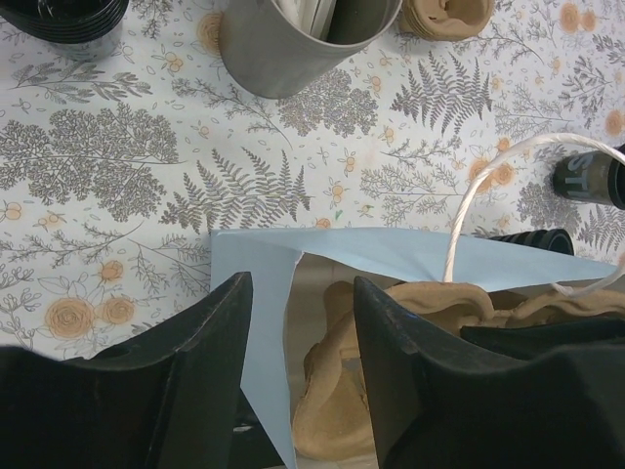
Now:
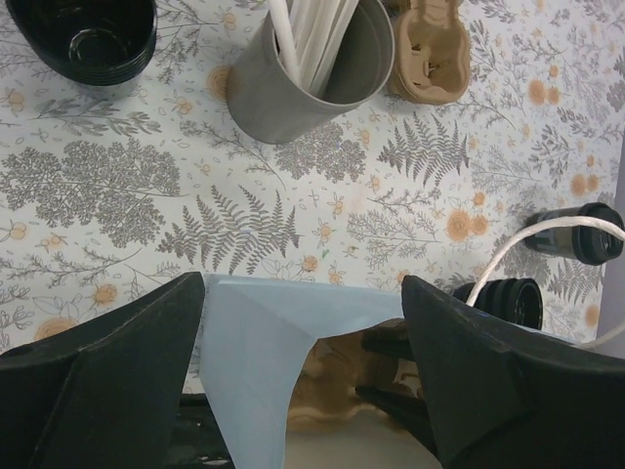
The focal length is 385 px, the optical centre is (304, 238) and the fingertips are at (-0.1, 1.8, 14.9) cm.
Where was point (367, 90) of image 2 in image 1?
[376, 26]
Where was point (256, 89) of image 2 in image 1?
[250, 35]
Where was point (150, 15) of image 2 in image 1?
out of view
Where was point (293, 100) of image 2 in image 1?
[292, 46]
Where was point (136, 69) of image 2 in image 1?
[112, 19]
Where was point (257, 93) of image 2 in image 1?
[251, 40]
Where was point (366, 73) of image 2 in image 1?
[373, 7]
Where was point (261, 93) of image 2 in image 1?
[255, 40]
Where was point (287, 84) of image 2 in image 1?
[284, 27]
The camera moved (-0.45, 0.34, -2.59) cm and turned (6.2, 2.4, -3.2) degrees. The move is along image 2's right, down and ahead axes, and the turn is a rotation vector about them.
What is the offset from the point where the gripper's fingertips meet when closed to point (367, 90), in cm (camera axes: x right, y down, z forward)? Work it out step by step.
Same point in image 1: (376, 26)
Lens distortion: small
Without the rotation = (376, 26) rotated by (-6.2, -2.4, 3.2) degrees = (366, 82)
Disparity in y = 82 - 90 = -8 px, too small to triangulate
Depth ≈ 32.4 cm
Right of the camera = (x - centre x) × depth / focal length = (367 - 304) × 32.4 / 385 = 5.3 cm
Down from the camera = (y - centre y) × depth / focal length = (90 - 238) × 32.4 / 385 = -12.5 cm
From the fingertips = (right, down, depth) - fingertips = (5.3, -12.5, 32.4) - (-0.1, 1.8, 14.9) = (5.4, -14.3, 17.5) cm
Is that point where the fingertips would close? no
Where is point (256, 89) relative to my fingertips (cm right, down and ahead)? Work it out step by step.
Same point in image 1: (250, 35)
Lens distortion: small, but the parallax is too slight for a reliable depth
Depth ≈ 33.0 cm
Right of the camera = (x - centre x) × depth / focal length = (256 - 304) × 33.0 / 385 = -4.1 cm
Down from the camera = (y - centre y) × depth / focal length = (89 - 238) × 33.0 / 385 = -12.8 cm
From the fingertips = (right, down, depth) - fingertips = (-4.1, -12.8, 33.0) - (-0.1, 1.8, 14.9) = (-4.0, -14.6, 18.1) cm
Is that point where the fingertips would close? no
